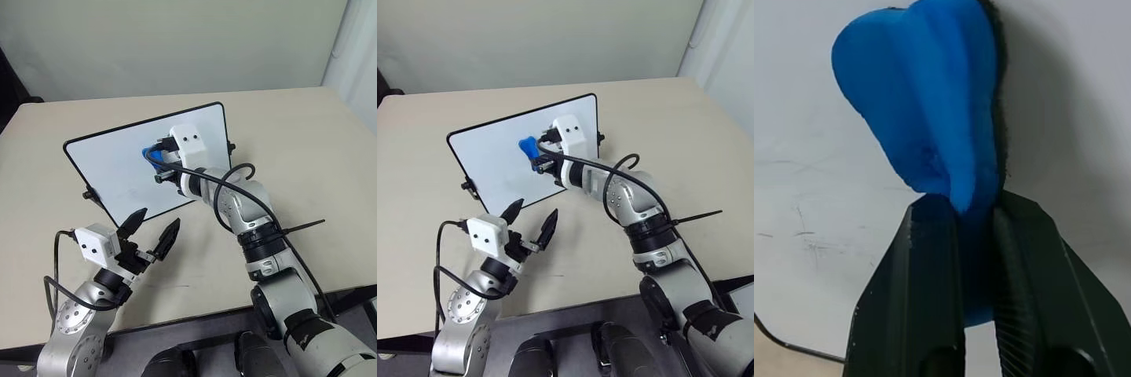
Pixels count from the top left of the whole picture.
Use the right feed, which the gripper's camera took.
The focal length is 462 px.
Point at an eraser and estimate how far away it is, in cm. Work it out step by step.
Position in the image: (927, 103)
Edges: (903, 9), (988, 283)
Span in pixels = sqrt((988 - 903)**2 + (283 - 9)**2) = 287 px
Real span ~ 5.4 cm
Distance from the camera = focal length * real span / span in pixels = 462 * 5.4 / 287 = 8.7 cm
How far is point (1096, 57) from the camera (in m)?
0.082
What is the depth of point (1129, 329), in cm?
6.4
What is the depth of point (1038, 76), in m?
0.089
